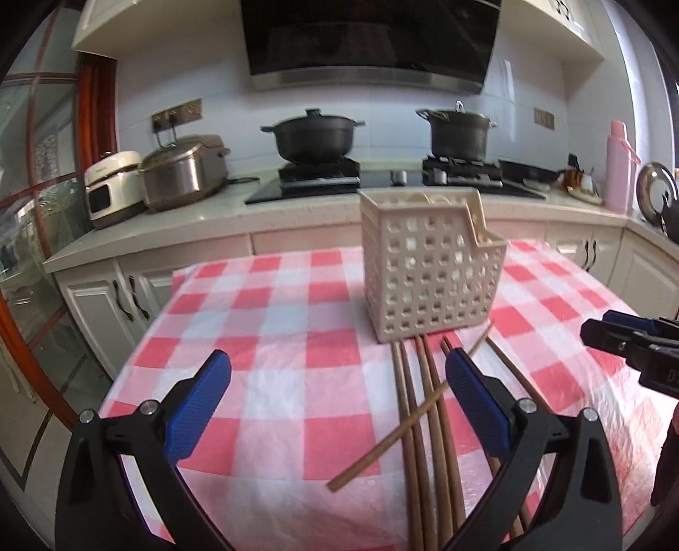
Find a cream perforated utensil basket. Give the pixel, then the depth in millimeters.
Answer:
[433, 271], 236 millimeters

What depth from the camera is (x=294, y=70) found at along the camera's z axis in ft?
2.267

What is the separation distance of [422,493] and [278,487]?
0.334 ft

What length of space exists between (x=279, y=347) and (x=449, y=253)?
202 mm

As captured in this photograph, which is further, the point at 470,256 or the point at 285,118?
the point at 285,118

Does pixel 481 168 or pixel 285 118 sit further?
pixel 285 118

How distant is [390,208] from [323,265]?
0.872 feet

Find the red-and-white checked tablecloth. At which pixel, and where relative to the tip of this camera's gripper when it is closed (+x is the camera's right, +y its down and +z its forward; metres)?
(280,322), offset (-0.072, 0.020, 0.188)

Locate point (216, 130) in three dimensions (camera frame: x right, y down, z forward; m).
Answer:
(-0.497, -0.604, 0.857)

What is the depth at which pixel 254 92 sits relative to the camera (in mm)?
803

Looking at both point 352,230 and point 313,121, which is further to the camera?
point 313,121

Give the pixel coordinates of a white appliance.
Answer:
[113,187]

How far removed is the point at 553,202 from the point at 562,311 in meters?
0.444

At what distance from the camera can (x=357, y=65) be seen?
69.6 cm

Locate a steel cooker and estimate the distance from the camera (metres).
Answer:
[183, 170], 0.594 metres

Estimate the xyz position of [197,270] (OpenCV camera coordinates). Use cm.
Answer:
(-28.6, -1.8, 48.0)

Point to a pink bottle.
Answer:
[620, 165]

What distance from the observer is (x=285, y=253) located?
1.692 ft

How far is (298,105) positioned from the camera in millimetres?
852

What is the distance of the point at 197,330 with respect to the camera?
0.309m

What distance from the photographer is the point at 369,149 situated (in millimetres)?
962

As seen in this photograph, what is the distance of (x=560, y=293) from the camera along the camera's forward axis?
32.0 cm

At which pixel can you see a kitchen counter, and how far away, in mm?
[204,216], 476 mm
